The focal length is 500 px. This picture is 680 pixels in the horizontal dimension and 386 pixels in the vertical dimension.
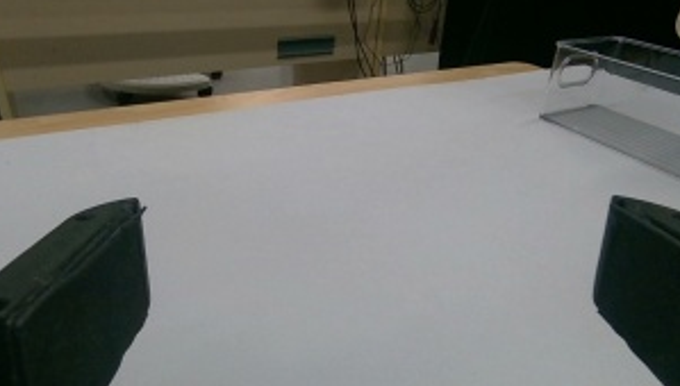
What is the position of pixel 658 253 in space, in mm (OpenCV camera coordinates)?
(55, 10, 88)

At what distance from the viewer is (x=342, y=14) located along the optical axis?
163.6 cm

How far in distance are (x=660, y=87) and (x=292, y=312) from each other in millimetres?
372

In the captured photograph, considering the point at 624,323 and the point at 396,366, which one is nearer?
the point at 624,323

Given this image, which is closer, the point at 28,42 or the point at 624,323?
the point at 624,323

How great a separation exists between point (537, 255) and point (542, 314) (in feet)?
0.172

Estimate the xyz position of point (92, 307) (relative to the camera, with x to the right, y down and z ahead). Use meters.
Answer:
(-0.036, 0.017, 0.070)

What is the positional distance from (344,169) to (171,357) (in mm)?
199

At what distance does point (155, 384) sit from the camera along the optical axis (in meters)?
0.190

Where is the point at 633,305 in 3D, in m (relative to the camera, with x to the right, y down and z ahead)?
(0.054, 0.021, 0.094)

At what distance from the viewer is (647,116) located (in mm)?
455

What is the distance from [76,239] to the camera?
0.073m

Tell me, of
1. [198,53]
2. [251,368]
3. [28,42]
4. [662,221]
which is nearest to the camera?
[662,221]

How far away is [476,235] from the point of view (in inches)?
11.96

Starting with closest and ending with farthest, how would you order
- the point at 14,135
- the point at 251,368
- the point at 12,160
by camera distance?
the point at 251,368 → the point at 12,160 → the point at 14,135

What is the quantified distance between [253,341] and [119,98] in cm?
200.9

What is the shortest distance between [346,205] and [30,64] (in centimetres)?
126.9

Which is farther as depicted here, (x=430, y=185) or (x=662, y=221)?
(x=430, y=185)

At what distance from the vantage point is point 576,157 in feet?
1.364

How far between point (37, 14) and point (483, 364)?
4.516 feet

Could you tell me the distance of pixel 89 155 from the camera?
349 mm

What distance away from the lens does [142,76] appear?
1399 mm

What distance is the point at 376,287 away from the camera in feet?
0.829
